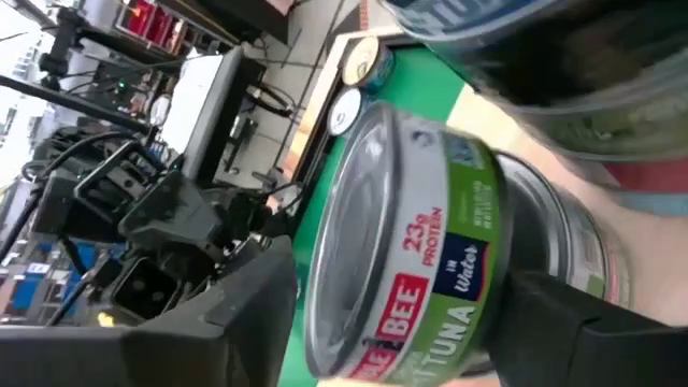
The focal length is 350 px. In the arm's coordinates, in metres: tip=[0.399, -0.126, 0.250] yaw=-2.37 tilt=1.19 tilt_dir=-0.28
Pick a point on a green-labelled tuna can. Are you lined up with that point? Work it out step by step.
Green-labelled tuna can: pixel (418, 247)
Going straight down, the gripper lands at: (381, 251)
Gap right in the image ≈ 0.026 m
Gap up in the image ≈ -0.012 m
Image right, in the arm's axes = (cos(yaw), sin(yaw)) = (cos(-2.37), sin(-2.37)) = (-0.717, -0.697)
Image up, in the arm's axes = (-sin(yaw), cos(yaw)) = (0.697, -0.717)
Move = gap right × image right + gap up × image up = 0.026 × (-0.717, -0.697) + (-0.012) × (0.697, -0.717) = (-0.027, -0.010) m
Goal = tip + move = (0.399, -0.126) + (-0.027, -0.010) = (0.372, -0.136) m
Distance to move = √((-0.027)² + (-0.010)²) = 0.029 m
Lined up (within 0.02 m)? 0.029 ≥ 0.02, so no
